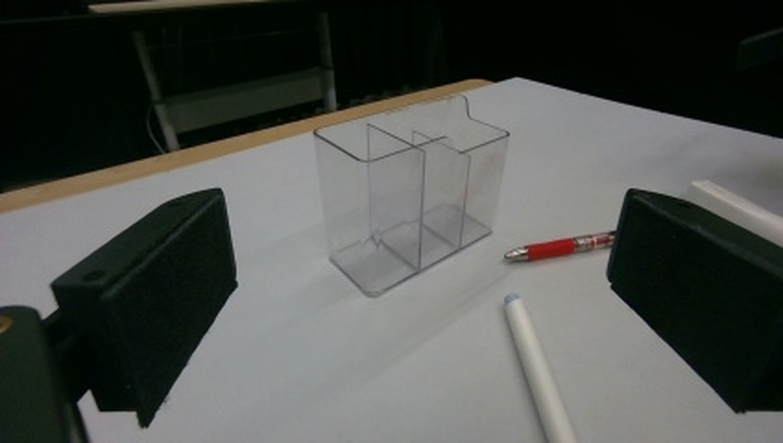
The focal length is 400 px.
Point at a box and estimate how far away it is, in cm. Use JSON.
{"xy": [412, 194], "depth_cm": 25.1}
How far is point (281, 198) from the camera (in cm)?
39.1
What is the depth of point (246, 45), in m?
2.012
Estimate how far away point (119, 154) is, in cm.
170.4
